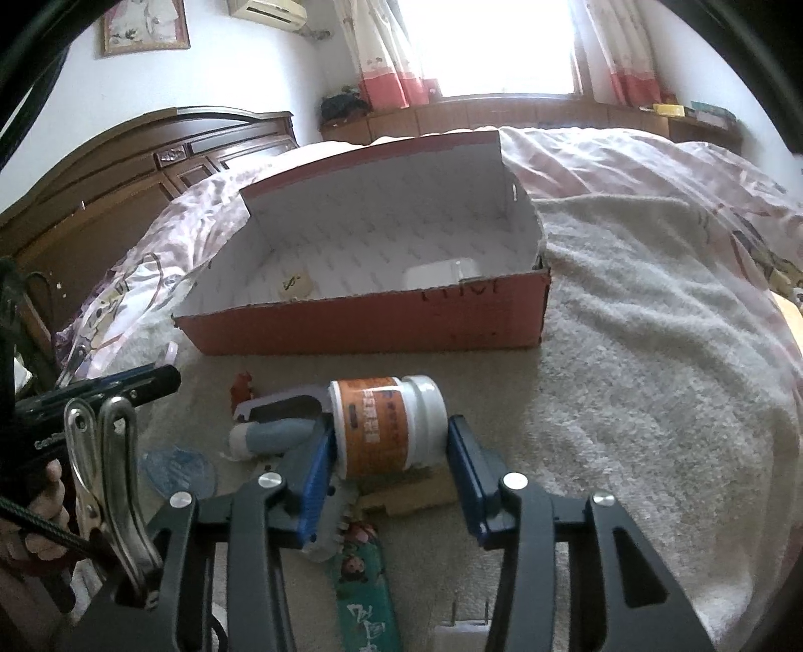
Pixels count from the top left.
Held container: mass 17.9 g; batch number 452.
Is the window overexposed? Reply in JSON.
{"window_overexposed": true}
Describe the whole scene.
A dark two-fingered gripper holds a small white container with an orange label above a bed covered with a greyish blanket. Behind it is an open box with a reddish outside and a pale inside, and various small items lie in front of the box. A carved wooden headboard, a bright window with curtains and an air conditioner are in the background.
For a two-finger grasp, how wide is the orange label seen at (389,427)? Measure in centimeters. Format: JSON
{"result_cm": 2.2}
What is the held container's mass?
17.9 g
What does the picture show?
A gripper holding a small white container in front of an open box on a bed.
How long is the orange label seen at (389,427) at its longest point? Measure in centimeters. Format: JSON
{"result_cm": 3.7}
